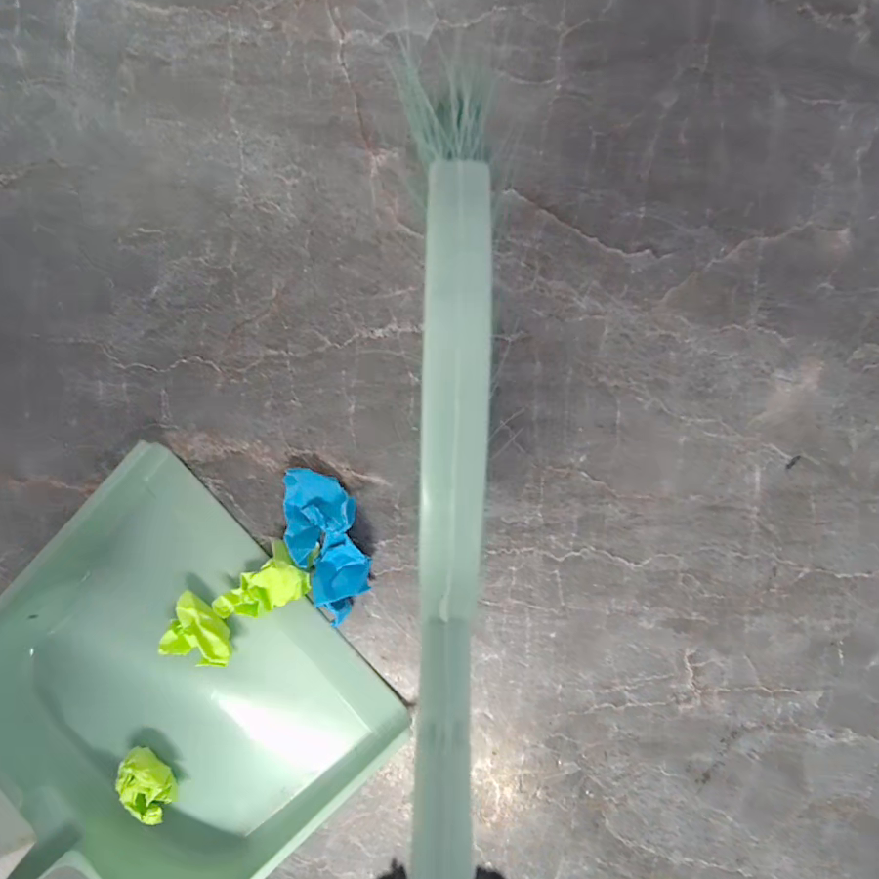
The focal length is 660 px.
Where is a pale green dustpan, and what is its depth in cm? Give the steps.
Position in the image: (269, 732)
Edges: (0, 598), (266, 874)
Size in pixels = √((266 − 0)² + (874 − 598)²) = 383 px
Actual size ≈ 15.2 cm
Depth = focal length × actual size / size in pixels = 660 × 15.2 / 383 = 26.2 cm
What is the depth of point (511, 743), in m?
0.260
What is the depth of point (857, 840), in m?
0.251
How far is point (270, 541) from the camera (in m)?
0.256
